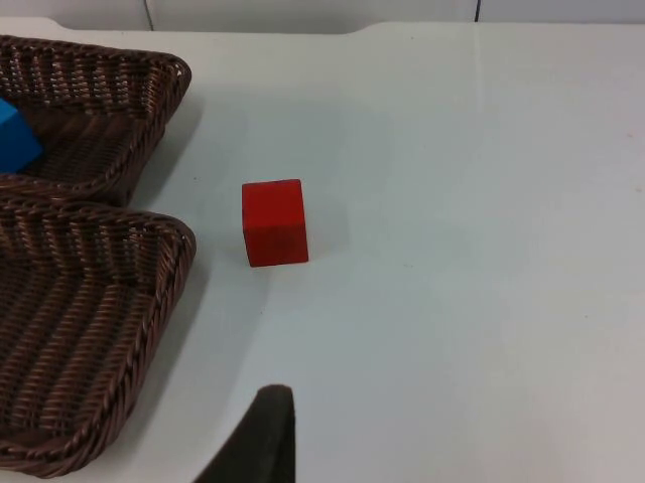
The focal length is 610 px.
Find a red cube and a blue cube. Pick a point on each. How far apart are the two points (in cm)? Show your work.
Red cube: at (273, 221), depth ≈ 46.3 cm
Blue cube: at (15, 141), depth ≈ 54.8 cm
Difference across the image ≈ 24.6 cm
Depth difference = 54.8 - 46.3 = 8.5 cm
Distance = √(difference across the image² + depth difference²) = √(24.6² + 8.5²) = 26.0 cm
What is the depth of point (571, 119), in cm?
59.7
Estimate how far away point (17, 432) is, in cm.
40.2
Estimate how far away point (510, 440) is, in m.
0.394
